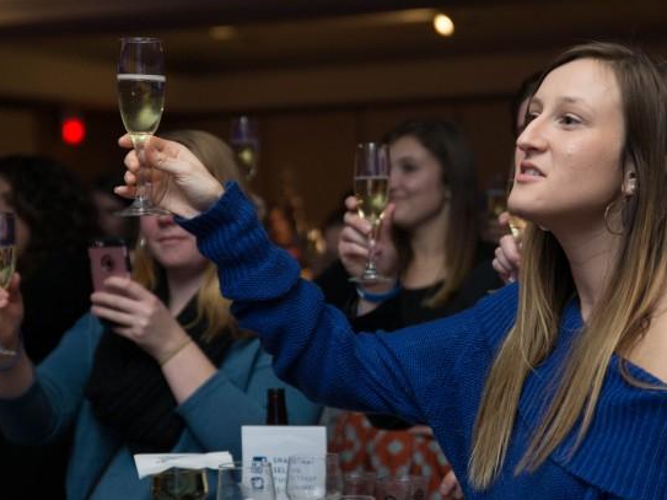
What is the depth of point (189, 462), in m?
2.461
